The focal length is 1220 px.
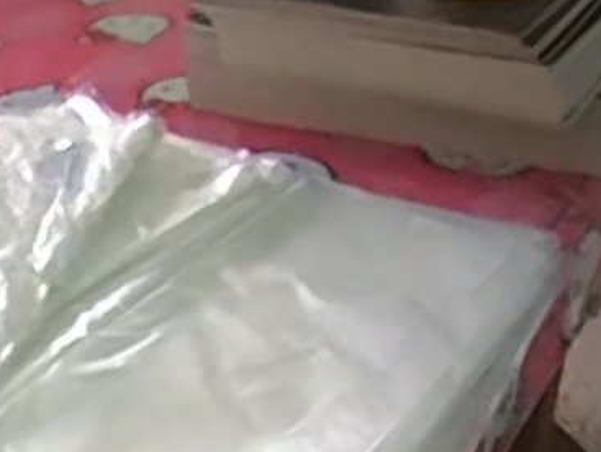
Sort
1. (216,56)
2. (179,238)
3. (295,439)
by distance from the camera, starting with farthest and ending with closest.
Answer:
(216,56), (179,238), (295,439)

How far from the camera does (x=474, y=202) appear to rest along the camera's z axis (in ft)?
2.615

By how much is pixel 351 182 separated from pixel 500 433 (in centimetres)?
22.5

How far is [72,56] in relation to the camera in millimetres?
1058

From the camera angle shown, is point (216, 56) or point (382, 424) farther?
point (216, 56)

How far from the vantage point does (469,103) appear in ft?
2.580

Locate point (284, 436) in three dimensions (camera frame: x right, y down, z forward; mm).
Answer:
(-8, 108, 624)

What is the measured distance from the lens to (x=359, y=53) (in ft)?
2.633

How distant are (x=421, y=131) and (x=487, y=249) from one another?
5.43 inches

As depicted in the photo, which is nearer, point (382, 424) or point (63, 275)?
point (382, 424)

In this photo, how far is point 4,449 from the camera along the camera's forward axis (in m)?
0.619

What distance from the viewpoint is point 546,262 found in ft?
2.445

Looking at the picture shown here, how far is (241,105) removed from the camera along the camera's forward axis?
2.994ft

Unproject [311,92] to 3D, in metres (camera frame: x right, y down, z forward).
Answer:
(0.008, -0.093, 0.857)

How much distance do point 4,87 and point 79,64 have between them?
67 millimetres

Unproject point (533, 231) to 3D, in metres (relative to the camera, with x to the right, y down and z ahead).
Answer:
(0.143, 0.004, 0.753)

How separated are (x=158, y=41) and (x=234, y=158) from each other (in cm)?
26.0

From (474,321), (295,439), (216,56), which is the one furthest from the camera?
(216,56)

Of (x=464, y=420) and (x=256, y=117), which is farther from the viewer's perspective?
(x=256, y=117)

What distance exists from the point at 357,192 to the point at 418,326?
0.160m

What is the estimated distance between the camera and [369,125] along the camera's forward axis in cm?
86.6

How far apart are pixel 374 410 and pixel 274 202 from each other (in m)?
0.213

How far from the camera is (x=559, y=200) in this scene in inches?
30.61
